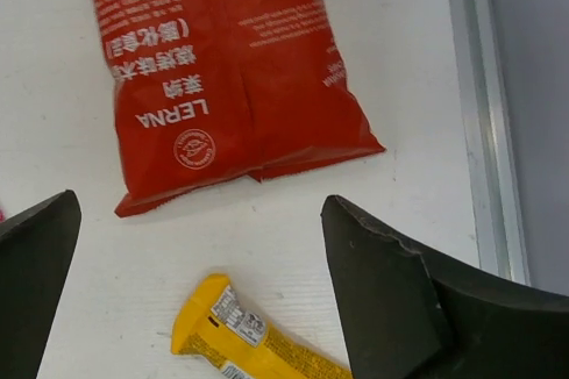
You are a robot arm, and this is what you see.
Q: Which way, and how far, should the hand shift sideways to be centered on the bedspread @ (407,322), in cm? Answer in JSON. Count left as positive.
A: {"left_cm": null}
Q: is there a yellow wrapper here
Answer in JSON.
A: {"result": true}
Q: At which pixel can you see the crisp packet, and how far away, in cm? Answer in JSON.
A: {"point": [219, 21], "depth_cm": 26.5}
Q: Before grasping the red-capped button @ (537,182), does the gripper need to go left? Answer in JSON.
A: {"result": null}
